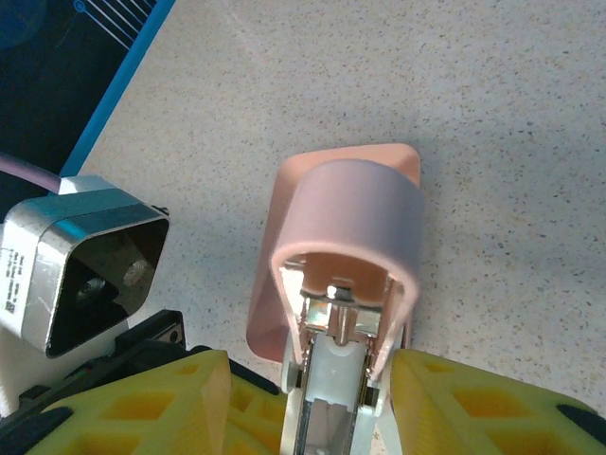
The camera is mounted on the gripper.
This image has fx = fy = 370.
Give the depth of point (372,382) relative to the camera. Answer in inches. Return JSON.
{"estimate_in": 3.7}
What's the z-distance of point (47,203) from the camera, in inches? Return JSON.
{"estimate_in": 4.1}
Point (485,94) is how far from the camera, in inches? Return JSON.
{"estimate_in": 12.7}
Distance of point (108,294) from the lens, in inches? Return JSON.
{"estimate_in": 4.7}
Which is closer: point (174,202), point (222,29)? Return JSON.
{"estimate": "point (174,202)"}
What's the distance between point (391,41) and point (485,94), in inches? Return JSON.
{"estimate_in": 5.0}
Let me know the depth of point (391,41). Answer in inches. Return JSON.
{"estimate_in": 15.5}
